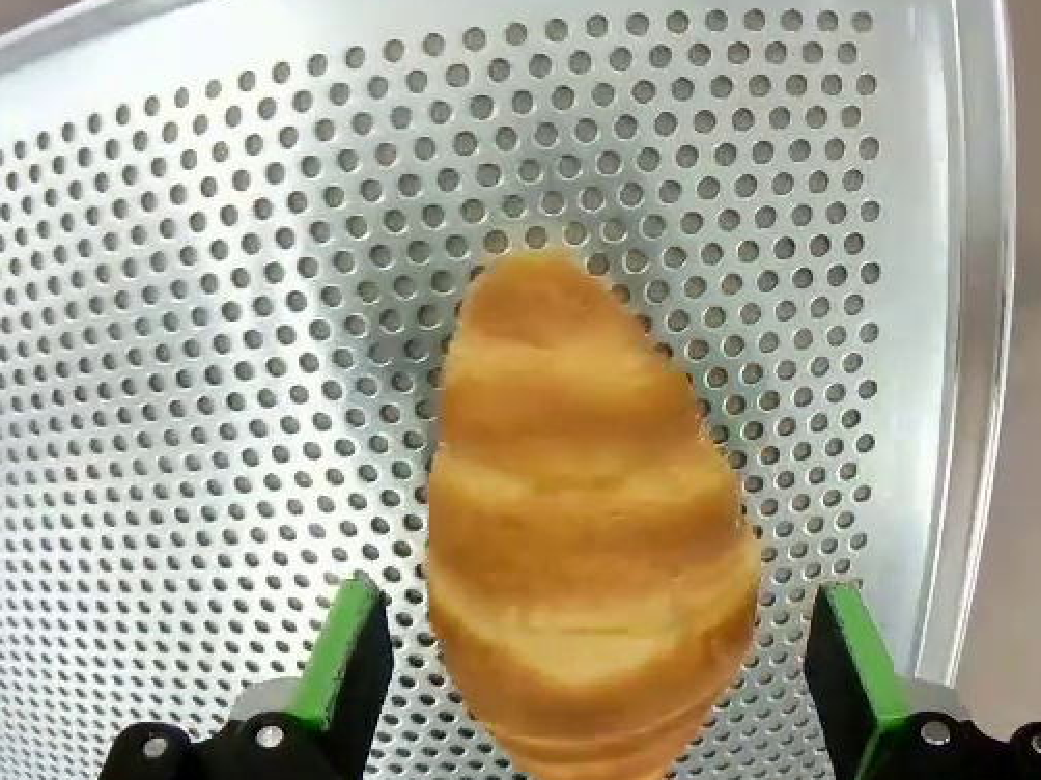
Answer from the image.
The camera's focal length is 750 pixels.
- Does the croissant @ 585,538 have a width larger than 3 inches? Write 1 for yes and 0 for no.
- 0
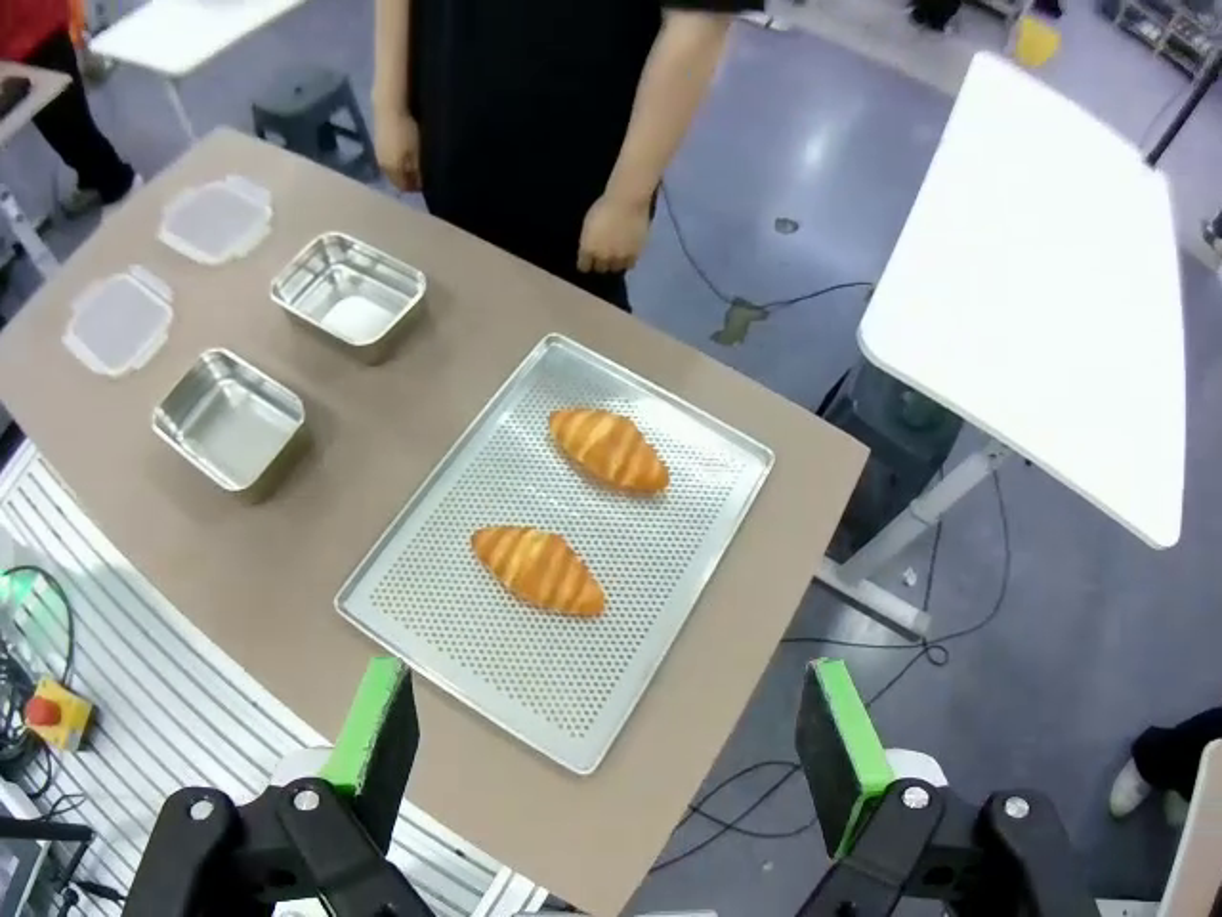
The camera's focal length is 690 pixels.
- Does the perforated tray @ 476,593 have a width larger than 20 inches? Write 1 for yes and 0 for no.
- 0
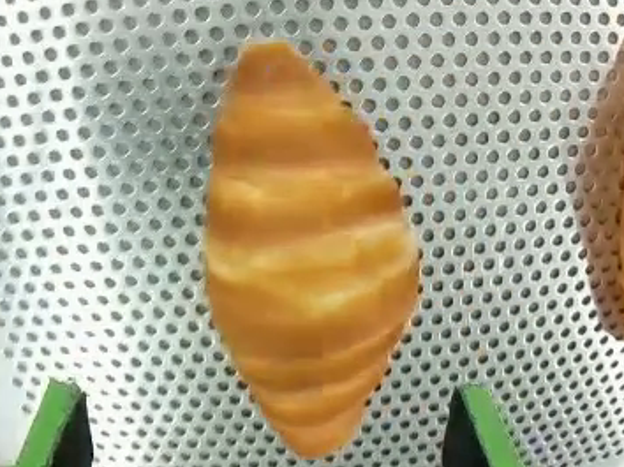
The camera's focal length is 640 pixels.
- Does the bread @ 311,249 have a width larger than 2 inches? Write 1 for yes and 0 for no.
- 1
